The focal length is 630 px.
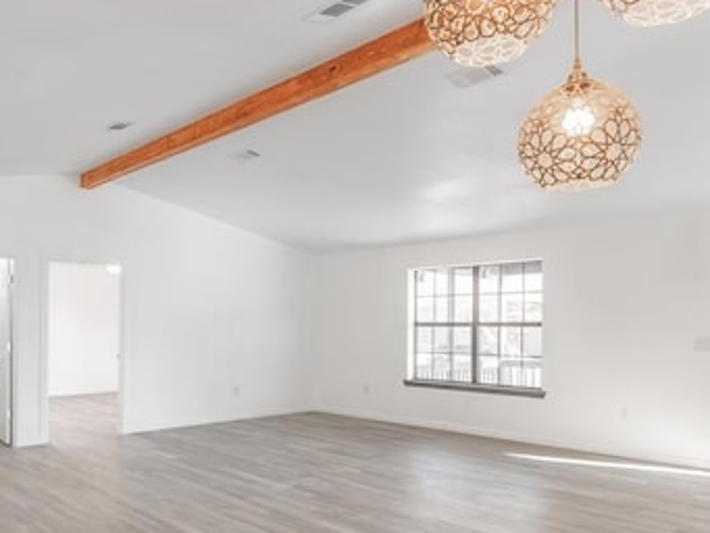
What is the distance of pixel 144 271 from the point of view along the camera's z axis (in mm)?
7441

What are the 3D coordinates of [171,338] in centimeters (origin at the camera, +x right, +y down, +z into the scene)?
(-236, 92, 770)

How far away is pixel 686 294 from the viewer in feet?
21.5

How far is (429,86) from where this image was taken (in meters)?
4.43

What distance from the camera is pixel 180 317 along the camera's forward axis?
783 cm

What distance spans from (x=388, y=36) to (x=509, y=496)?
3483 mm

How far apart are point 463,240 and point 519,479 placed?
330 cm

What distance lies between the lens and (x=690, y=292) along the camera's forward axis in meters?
6.54

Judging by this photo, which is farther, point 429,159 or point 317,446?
point 317,446

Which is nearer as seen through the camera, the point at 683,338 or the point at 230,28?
the point at 230,28

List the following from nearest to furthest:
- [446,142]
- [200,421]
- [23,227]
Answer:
[446,142]
[23,227]
[200,421]

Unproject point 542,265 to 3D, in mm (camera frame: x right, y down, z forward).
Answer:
(2022, 19, 7515)

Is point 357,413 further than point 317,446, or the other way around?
point 357,413

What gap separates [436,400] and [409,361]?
67 centimetres

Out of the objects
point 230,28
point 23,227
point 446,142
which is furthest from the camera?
point 23,227

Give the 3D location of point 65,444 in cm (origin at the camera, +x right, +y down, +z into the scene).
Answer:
(-319, 196, 634)

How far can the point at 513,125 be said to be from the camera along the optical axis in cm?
496

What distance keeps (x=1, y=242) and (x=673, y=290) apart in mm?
6758

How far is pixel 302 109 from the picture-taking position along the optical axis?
16.0 feet

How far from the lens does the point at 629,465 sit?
250 inches

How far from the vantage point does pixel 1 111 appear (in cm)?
405

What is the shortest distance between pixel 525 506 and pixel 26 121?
15.3 feet

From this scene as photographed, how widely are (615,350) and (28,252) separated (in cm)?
625
